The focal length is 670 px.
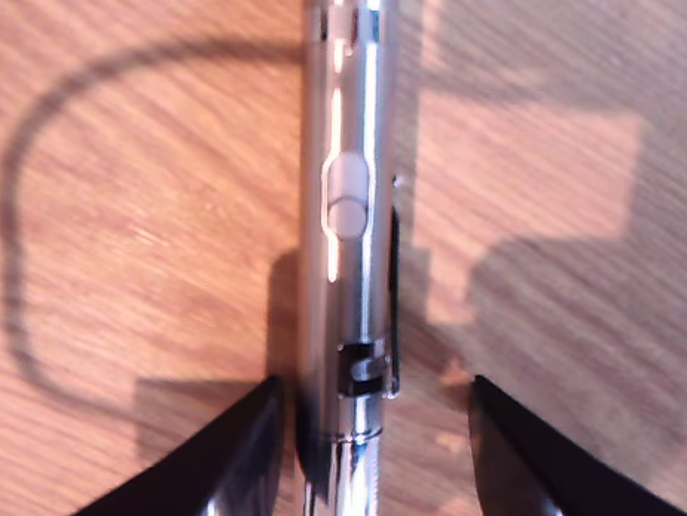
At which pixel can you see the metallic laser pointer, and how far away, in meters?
(347,238), 0.115 meters

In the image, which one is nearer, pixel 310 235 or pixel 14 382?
pixel 310 235

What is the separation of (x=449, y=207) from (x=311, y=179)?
3.0 cm

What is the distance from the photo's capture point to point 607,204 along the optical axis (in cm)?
12.9

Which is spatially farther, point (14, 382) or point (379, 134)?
point (14, 382)

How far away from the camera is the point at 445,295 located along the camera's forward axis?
5.28 inches

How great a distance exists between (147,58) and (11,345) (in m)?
0.07

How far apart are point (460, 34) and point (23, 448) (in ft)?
0.40

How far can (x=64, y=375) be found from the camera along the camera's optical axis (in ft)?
0.46

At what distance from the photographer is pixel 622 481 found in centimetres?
9.0

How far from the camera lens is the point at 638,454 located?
138 mm

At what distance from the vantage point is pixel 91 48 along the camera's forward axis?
0.13 m

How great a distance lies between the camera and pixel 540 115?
12.7 centimetres

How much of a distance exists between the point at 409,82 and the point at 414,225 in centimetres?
2.7

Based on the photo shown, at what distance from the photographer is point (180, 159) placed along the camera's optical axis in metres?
0.13

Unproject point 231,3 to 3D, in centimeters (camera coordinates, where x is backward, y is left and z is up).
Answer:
(-12.6, 2.1, 4.7)

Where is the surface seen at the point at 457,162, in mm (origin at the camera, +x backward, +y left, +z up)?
(-129, -22, 18)
